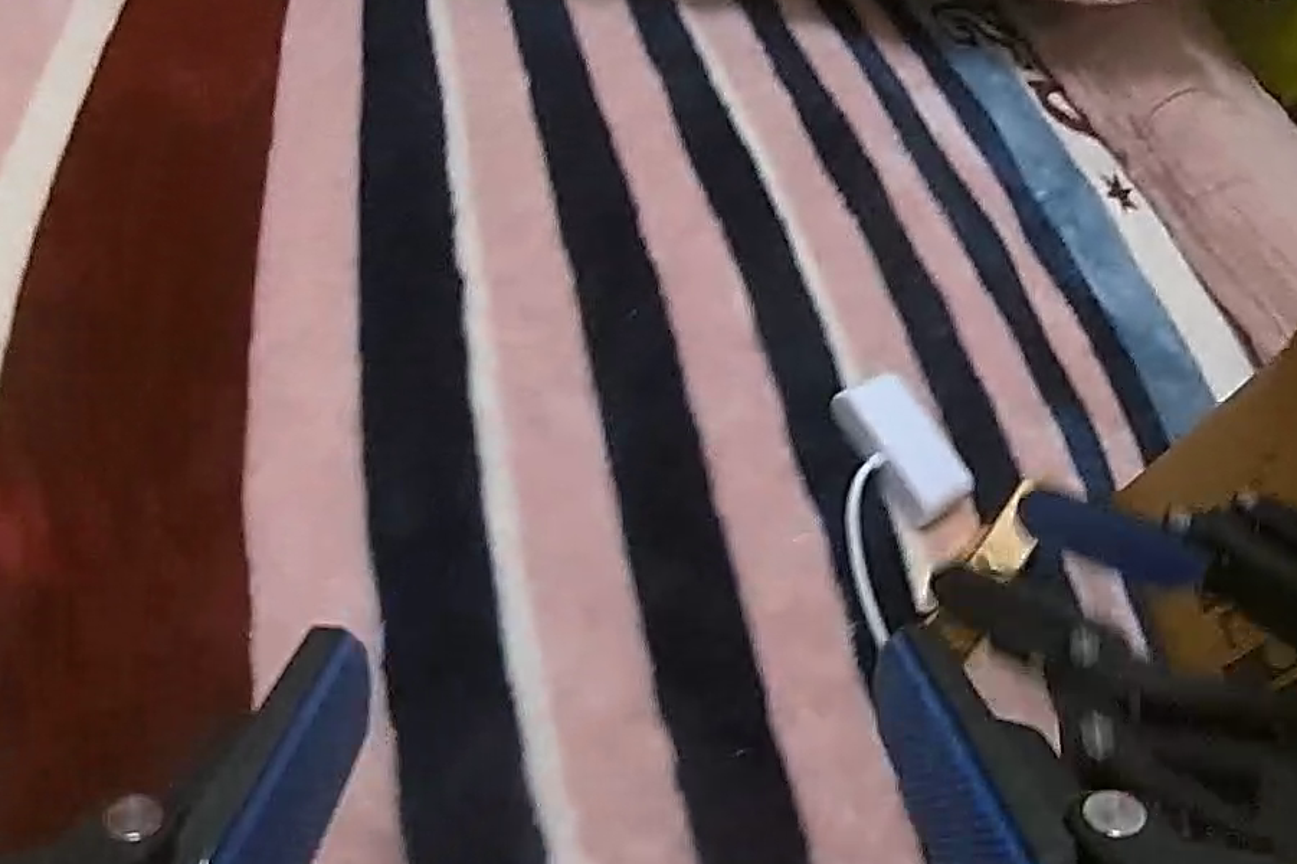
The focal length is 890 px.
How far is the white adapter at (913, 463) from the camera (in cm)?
31.1
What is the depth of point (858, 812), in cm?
22.0
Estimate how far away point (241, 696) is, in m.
0.182
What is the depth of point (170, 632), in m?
0.183
